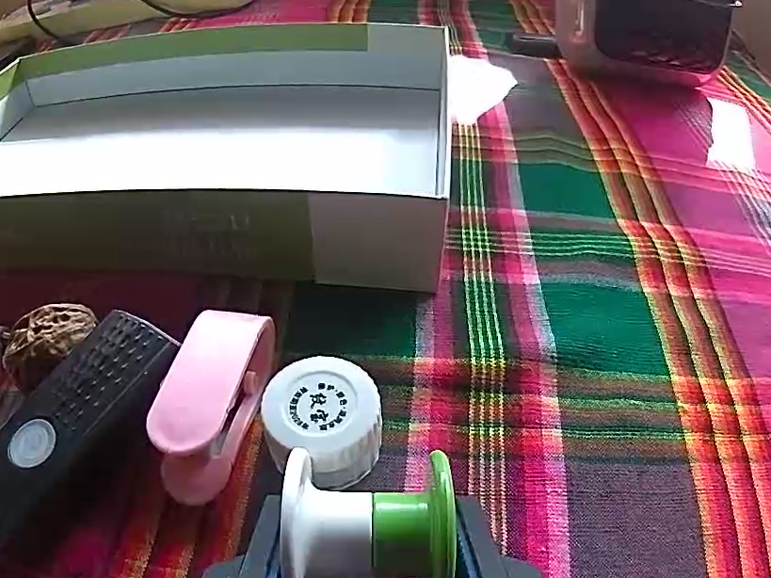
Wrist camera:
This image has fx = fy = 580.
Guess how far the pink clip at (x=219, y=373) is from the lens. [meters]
0.128 meters

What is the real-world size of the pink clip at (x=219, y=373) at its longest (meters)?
0.047 meters

